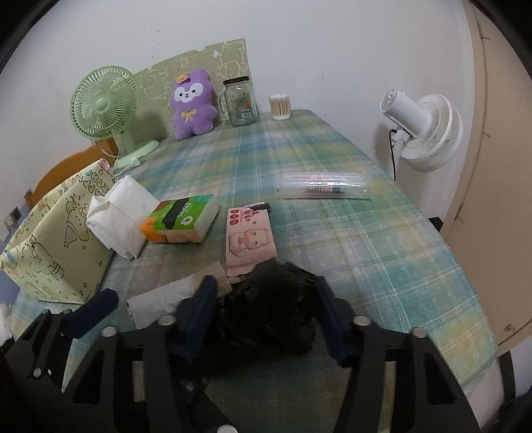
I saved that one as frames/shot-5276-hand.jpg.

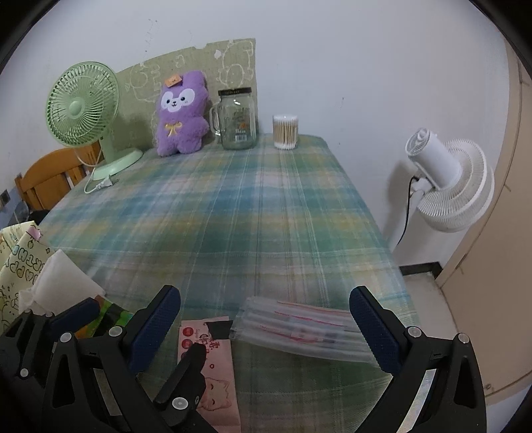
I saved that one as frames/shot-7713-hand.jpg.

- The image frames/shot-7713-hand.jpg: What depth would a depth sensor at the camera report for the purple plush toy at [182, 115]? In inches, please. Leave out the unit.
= 15.3
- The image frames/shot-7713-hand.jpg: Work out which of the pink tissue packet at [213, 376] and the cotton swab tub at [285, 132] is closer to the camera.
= pink tissue packet
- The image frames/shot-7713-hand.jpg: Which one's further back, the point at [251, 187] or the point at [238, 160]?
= point at [238, 160]
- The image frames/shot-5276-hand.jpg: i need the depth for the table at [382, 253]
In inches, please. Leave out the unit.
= 5.8
